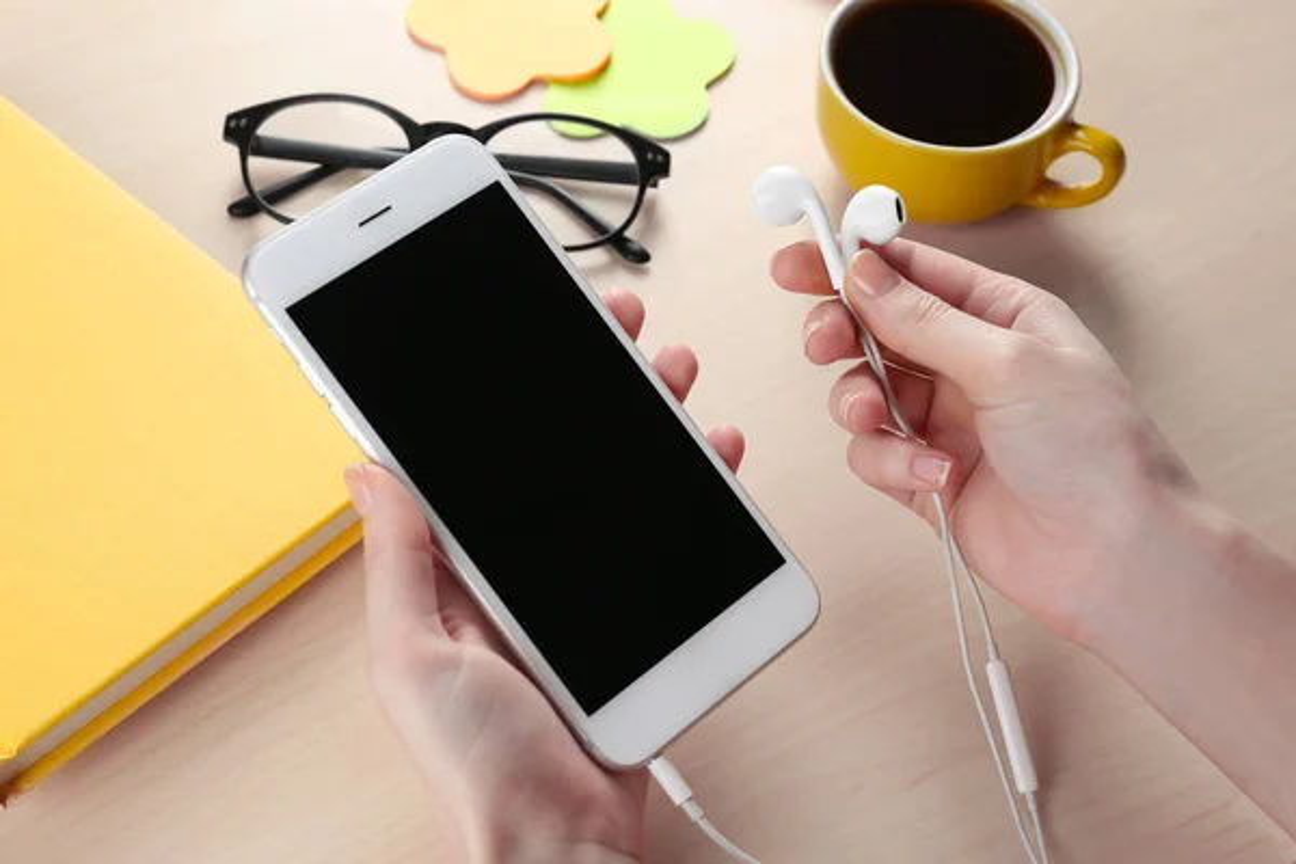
**is the white smartphone thinner than 6.4in across**
yes

**The black-framed eyeglasses, the white smartphone: bigger? Answer in a sentence.**
I'd go with the white smartphone.

